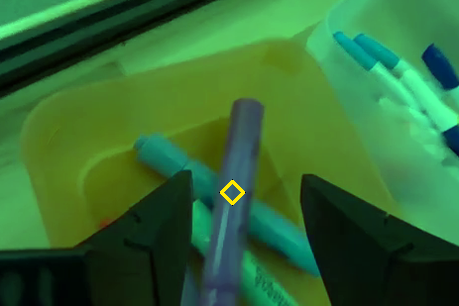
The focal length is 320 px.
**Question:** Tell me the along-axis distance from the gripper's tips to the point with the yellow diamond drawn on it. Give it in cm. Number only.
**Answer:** 3.7

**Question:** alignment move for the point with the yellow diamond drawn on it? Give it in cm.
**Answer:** 0.5 to the left, 2.4 down

